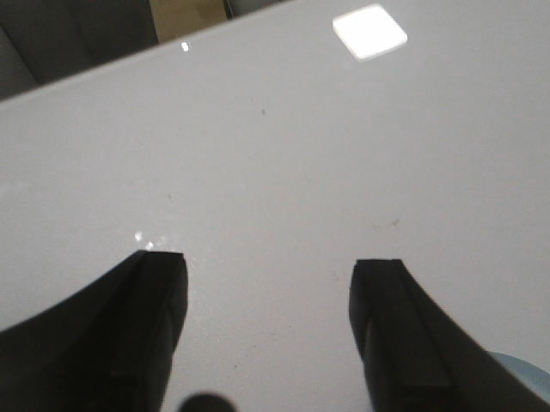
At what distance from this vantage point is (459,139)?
0.521m

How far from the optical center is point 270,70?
60.4cm

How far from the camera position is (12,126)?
573mm

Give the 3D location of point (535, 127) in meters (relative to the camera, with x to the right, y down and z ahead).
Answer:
(0.320, -0.073, 0.523)

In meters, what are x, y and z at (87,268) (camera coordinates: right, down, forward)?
(-0.204, 0.088, 0.459)

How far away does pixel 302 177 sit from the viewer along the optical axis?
1.653 ft

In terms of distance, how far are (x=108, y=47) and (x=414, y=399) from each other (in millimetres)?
900

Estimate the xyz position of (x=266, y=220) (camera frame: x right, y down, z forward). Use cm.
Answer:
(-1.0, 3.8, 47.6)

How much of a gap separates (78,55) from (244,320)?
69.0 cm

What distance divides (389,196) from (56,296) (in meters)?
0.376

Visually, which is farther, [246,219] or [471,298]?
[246,219]

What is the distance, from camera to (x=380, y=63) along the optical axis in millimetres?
599

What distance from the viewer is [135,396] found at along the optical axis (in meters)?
0.072

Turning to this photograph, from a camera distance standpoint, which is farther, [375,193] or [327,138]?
[327,138]

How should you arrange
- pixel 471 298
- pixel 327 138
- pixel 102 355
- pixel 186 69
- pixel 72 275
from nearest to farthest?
1. pixel 102 355
2. pixel 471 298
3. pixel 72 275
4. pixel 327 138
5. pixel 186 69

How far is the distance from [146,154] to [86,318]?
48.0cm

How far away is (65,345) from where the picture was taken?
0.071 m

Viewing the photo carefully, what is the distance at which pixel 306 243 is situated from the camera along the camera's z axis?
18.04 inches

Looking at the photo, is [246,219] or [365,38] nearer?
[246,219]

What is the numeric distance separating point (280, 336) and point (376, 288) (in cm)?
33.4

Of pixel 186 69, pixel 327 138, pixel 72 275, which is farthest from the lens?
pixel 186 69

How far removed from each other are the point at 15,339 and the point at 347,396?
0.361 m

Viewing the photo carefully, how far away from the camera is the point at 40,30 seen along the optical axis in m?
0.804
